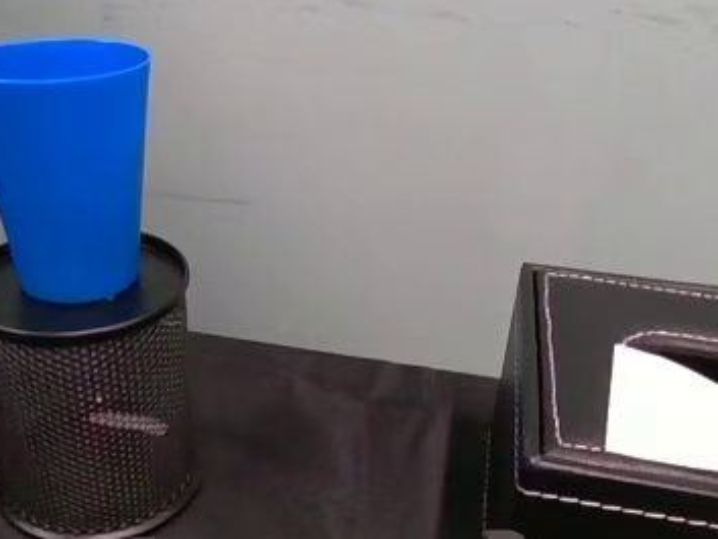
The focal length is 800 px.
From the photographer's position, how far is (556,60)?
2.099 feet

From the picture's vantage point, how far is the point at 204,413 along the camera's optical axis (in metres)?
0.38

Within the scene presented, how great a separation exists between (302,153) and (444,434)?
14.77 inches

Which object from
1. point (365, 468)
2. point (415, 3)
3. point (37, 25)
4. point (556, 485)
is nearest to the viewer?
point (556, 485)

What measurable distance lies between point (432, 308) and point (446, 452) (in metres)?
0.39

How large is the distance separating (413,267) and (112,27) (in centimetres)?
33.7

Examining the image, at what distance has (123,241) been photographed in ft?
0.89

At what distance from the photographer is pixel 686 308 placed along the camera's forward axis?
0.31 meters

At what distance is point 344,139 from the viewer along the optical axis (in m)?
0.69

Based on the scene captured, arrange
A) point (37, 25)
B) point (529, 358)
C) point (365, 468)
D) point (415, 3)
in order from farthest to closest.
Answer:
1. point (37, 25)
2. point (415, 3)
3. point (365, 468)
4. point (529, 358)

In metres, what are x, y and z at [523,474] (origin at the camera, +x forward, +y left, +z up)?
(0.228, -0.045, -0.057)

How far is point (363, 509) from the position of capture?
332mm

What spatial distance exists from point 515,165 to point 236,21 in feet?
0.85

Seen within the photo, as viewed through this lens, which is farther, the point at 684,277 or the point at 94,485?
the point at 684,277

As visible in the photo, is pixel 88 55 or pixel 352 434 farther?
pixel 352 434

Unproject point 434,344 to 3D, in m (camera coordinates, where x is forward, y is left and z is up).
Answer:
(0.773, -0.070, -0.072)

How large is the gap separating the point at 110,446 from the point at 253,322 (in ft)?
1.67

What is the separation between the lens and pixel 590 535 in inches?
9.19

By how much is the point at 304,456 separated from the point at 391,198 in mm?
384

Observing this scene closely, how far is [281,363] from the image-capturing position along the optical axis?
41.8 cm

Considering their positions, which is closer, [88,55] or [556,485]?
[556,485]

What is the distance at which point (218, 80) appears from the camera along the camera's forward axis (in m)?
0.68

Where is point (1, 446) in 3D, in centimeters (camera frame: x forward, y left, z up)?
(28.9, 13.6, -6.7)
